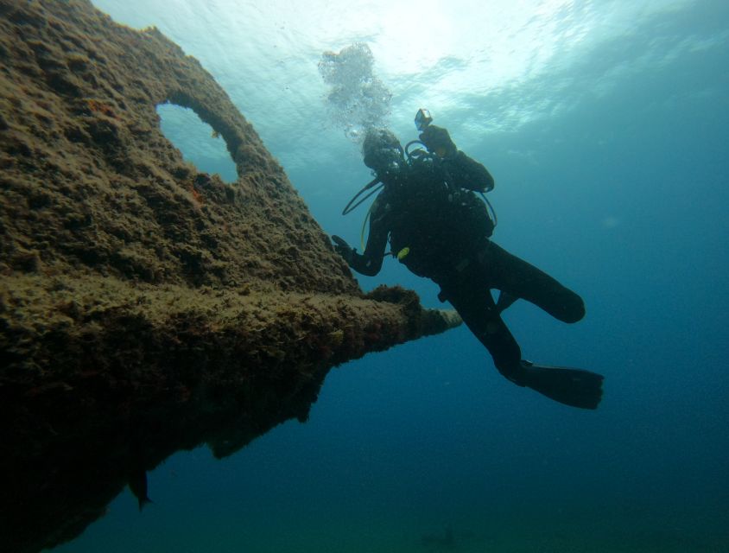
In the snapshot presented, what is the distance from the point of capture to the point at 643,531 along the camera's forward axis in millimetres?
18484

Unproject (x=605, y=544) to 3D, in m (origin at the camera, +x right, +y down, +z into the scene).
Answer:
(11.08, 12.31, 16.73)

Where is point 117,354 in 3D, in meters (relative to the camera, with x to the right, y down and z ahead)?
(-0.85, 0.27, 1.26)

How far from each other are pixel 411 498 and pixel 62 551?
2545 cm

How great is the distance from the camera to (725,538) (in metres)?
16.7

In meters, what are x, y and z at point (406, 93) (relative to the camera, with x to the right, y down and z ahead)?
(2.79, -12.18, 24.30)

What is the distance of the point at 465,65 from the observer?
23000 mm

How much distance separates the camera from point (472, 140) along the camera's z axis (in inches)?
1362

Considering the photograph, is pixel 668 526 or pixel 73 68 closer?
pixel 73 68

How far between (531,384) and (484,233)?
2.38m

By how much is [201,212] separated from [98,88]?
1.27 metres

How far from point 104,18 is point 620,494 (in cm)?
3705

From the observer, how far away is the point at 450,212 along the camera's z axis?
16.0ft

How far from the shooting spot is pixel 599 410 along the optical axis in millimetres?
66812

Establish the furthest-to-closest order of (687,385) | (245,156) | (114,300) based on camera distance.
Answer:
1. (687,385)
2. (245,156)
3. (114,300)

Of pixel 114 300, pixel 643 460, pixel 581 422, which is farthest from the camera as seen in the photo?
pixel 581 422

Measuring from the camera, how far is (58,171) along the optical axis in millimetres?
2078

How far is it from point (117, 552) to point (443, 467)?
3420 cm

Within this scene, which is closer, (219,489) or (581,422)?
(219,489)

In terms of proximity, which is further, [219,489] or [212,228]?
[219,489]

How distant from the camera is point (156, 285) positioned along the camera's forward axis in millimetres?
2152

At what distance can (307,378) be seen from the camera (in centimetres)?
229

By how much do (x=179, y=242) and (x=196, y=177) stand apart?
0.82 m
